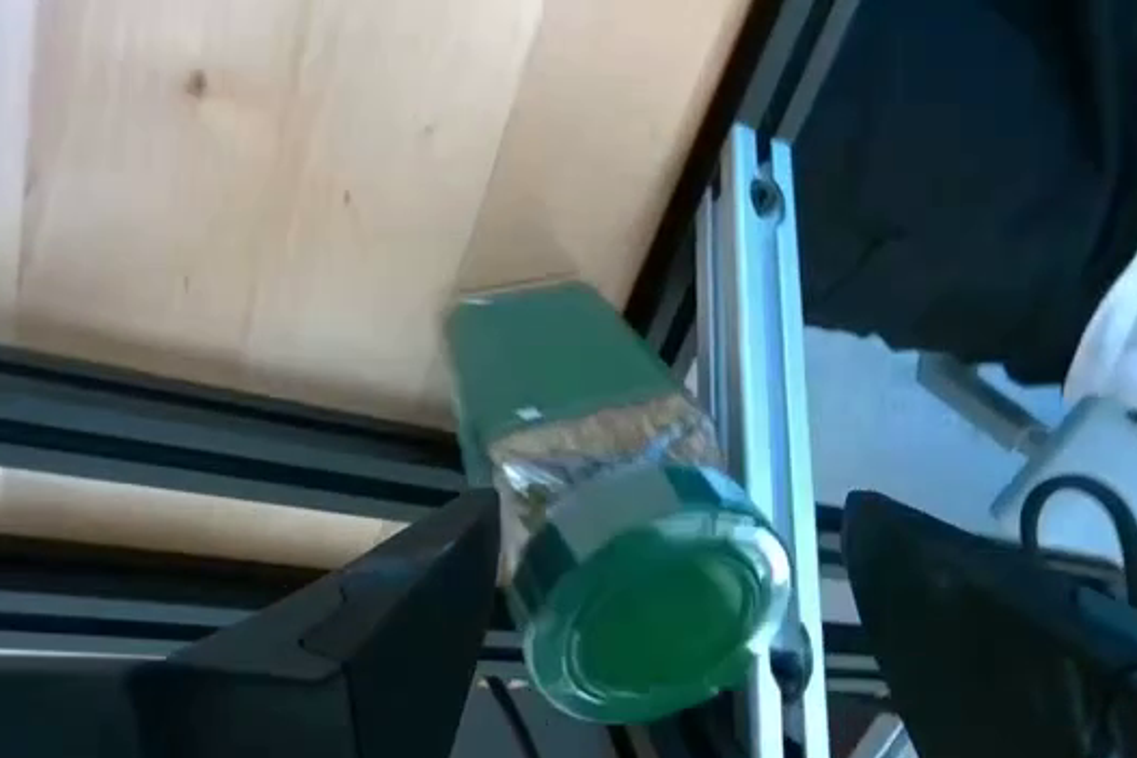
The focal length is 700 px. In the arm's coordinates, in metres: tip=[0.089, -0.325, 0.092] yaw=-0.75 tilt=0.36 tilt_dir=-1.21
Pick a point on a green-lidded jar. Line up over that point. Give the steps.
Green-lidded jar: pixel (613, 538)
Where the gripper would land: (651, 519)
Offset right in the image ≈ -0.008 m
Offset up in the image ≈ 0.003 m
Image right, in the arm's axes = (cos(yaw), sin(yaw)) = (cos(-0.75), sin(-0.75)) = (0.732, -0.682)
Image up, in the arm's axes = (-sin(yaw), cos(yaw)) = (0.682, 0.732)
Move = offset right · image right + offset up · image up = -0.008 · (0.732, -0.682) + 0.003 · (0.682, 0.732) = (-0.004, 0.008) m
New position = tip + move = (0.089, -0.325) + (-0.004, 0.008) = (0.085, -0.317) m
Length of the move = √((-0.004)² + 0.008²) = 0.009 m
Lined up to begin with (within 0.02 m)? 0.009 < 0.02, so yes
